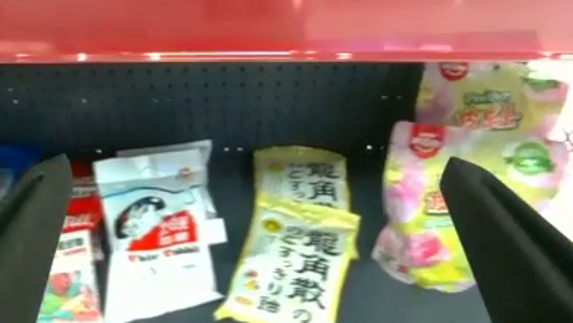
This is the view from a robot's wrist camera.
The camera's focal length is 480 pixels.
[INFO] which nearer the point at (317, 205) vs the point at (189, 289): The point at (189, 289).
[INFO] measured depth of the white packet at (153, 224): 59.3 centimeters.
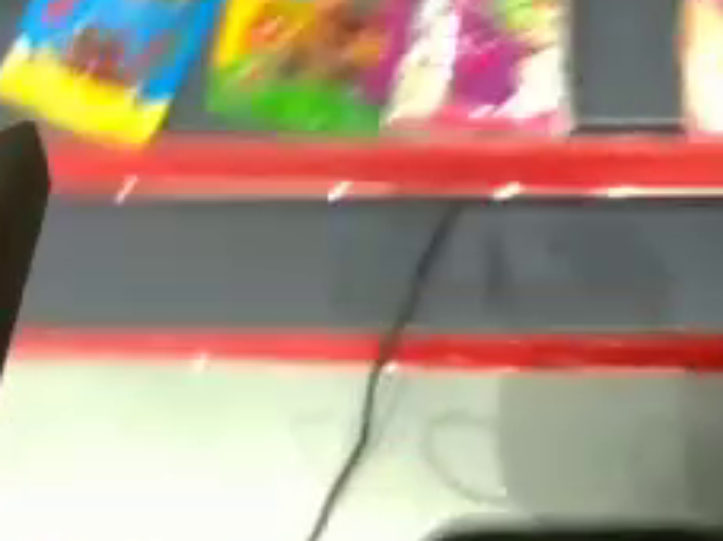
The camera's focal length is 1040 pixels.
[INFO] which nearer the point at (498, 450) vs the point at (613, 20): The point at (613, 20).
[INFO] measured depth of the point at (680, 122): 59.7 centimeters.
